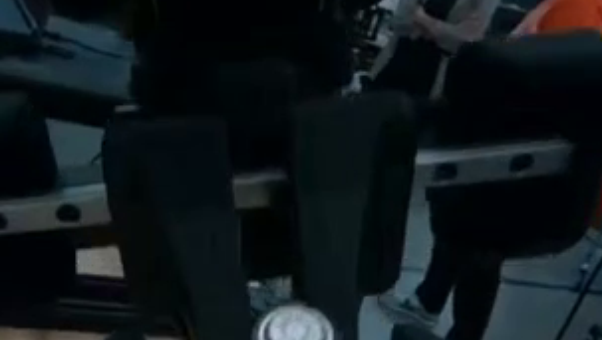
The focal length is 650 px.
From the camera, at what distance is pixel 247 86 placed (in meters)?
0.168

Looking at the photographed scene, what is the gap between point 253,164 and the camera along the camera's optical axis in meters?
0.167

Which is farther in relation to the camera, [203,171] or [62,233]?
[62,233]

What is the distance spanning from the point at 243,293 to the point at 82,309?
0.484 metres

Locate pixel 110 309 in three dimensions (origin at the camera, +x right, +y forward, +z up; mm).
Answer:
(-177, 579, -129)

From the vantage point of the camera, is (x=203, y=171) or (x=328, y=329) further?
(x=203, y=171)

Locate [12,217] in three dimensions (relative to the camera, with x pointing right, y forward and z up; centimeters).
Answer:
(-7.4, 15.7, -1.2)

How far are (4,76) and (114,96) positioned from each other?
137 mm

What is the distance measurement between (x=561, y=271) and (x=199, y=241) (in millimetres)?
4358

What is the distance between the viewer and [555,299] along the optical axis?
3.775 metres

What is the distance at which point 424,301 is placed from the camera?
9.753 feet

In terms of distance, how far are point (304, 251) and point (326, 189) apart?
0.058ft

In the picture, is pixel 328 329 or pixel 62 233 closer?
pixel 328 329

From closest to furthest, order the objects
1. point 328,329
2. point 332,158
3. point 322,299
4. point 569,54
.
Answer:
point 328,329 < point 322,299 < point 332,158 < point 569,54

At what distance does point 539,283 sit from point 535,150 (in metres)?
3.991

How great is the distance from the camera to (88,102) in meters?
0.812

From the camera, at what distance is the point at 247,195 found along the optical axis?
0.159m

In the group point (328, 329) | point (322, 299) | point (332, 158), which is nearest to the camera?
point (328, 329)

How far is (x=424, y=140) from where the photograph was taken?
0.601 feet

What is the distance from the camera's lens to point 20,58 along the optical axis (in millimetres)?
831

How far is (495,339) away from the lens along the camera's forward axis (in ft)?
9.913

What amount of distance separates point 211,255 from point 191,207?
0.54 inches

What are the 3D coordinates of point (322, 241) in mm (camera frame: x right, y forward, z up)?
(4, 139, -15)
